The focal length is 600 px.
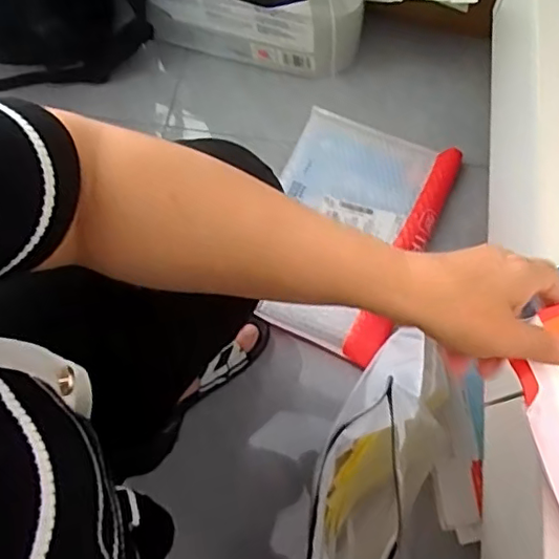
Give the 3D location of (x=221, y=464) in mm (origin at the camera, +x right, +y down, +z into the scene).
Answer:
(-70, 242, 863)

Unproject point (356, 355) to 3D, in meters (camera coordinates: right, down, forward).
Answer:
(0.107, 0.098, 0.822)

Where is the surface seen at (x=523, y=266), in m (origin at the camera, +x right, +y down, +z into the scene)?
(0.149, -0.008, 0.352)

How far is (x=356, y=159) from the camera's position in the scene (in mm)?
876

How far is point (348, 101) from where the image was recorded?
3.157 ft

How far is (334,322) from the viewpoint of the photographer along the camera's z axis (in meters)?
0.81

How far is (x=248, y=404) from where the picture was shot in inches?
33.65

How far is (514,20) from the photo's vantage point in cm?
66.2

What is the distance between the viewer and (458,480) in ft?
2.47

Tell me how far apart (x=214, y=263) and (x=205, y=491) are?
1.935ft

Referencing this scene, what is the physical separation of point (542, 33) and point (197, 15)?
0.53 meters

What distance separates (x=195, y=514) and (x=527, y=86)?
0.69 m

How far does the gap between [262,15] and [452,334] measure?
2.192 ft

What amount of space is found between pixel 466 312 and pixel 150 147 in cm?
20.1

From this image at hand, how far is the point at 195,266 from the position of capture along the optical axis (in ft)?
1.16

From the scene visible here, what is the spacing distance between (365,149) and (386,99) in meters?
0.13

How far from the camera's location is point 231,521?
2.835ft

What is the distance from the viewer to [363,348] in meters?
0.82
